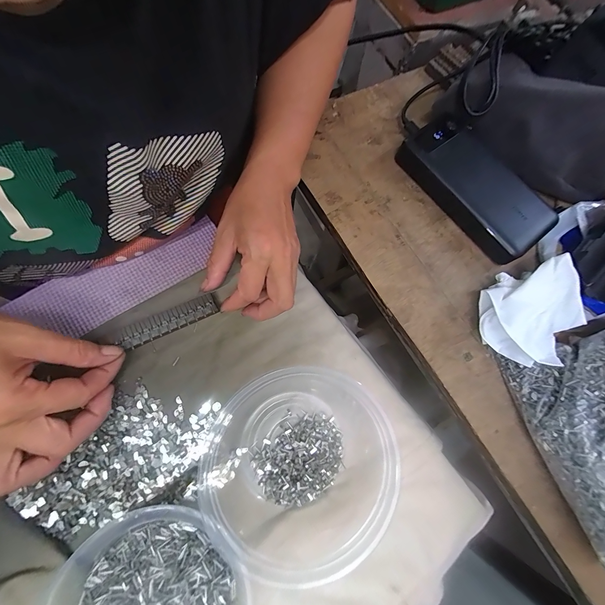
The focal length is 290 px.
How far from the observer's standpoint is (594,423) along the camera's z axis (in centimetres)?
20.5

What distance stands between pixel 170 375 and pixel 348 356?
0.522ft

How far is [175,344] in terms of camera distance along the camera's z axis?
0.256m

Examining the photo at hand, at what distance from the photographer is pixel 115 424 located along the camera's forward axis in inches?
9.11

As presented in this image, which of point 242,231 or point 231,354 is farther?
point 231,354

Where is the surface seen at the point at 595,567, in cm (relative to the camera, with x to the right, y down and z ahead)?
(22.1, 19.9, 21.8)

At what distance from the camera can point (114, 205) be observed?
21.2 cm

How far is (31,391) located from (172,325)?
9.8 centimetres

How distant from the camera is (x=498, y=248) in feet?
0.890

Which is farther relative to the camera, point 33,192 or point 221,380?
point 221,380

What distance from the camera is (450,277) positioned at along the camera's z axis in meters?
0.273

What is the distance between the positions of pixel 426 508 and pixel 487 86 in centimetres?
39.3

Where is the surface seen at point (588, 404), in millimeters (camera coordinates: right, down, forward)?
(206, 74, 208)

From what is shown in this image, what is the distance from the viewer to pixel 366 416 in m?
0.253

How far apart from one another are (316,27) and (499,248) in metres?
0.253

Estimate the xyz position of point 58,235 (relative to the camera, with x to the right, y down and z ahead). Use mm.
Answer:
(-186, -51, 221)

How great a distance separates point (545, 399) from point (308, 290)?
215 millimetres

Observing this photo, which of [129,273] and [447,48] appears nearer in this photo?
[129,273]

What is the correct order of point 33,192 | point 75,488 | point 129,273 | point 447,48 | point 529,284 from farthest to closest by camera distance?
point 447,48, point 129,273, point 529,284, point 75,488, point 33,192

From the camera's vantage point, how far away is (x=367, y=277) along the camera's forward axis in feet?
0.874

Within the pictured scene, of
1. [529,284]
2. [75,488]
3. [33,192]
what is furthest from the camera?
[529,284]

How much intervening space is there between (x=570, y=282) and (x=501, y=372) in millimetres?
91

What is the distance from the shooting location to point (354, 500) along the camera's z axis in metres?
0.242
